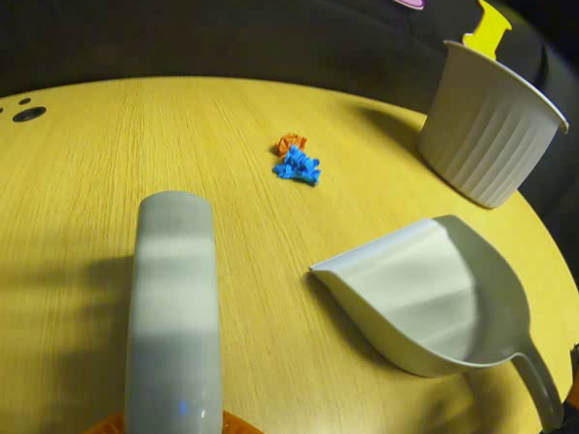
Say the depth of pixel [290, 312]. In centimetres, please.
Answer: 21.0
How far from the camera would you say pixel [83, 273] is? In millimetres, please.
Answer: 178
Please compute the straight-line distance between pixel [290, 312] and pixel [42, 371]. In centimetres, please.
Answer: 17.3
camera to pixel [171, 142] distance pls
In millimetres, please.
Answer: 324
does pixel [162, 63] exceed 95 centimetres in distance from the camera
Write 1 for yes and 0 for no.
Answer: 0
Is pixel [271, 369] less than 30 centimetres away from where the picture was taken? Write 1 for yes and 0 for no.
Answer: 1
